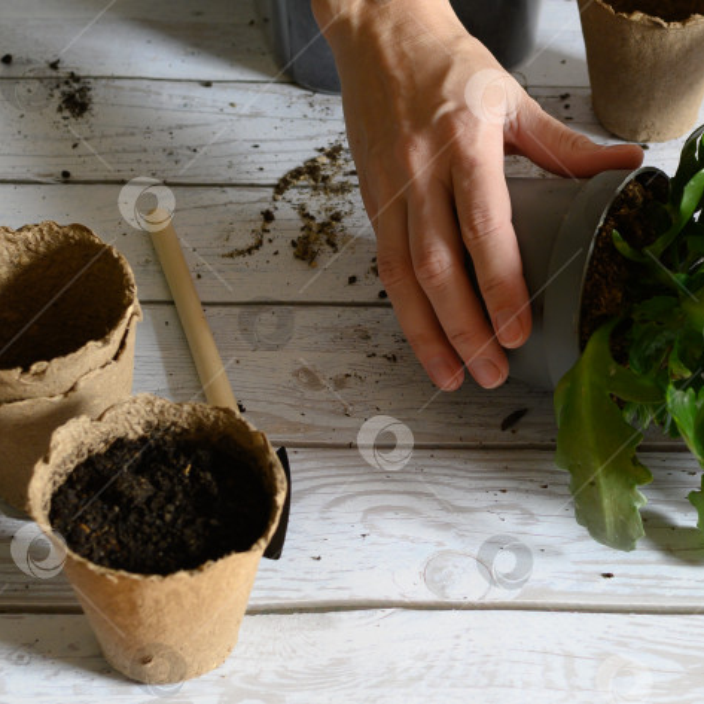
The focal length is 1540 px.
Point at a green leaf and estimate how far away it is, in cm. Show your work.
Position in the image: (602, 444)
Opposite edges: (593, 334), (613, 545)
Span in pixels = √((613 − 593)² + (545 − 334)²) = 212 px
Actual span ≈ 9.3 cm
Depth = focal length × actual span / span in pixels = 1540 × 9.3 / 212 = 67.6 cm
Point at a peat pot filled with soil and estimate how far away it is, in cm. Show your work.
Position in the image: (161, 529)
Opposite edges: (146, 395), (173, 680)
Span in pixels = √((173 − 146)² + (680 − 395)²) = 286 px
Actual span ≈ 11.7 cm
Depth = focal length × actual span / span in pixels = 1540 × 11.7 / 286 = 63.0 cm
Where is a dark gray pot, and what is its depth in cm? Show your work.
Position in the image: (558, 262)
Opposite edges: (535, 384), (573, 180)
Span in pixels = √((573 − 535)² + (384 − 180)²) = 208 px
Actual span ≈ 9.3 cm
Depth = focal length × actual span / span in pixels = 1540 × 9.3 / 208 = 68.9 cm
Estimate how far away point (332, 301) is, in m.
0.797
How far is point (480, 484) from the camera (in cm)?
73.7
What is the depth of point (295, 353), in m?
0.776
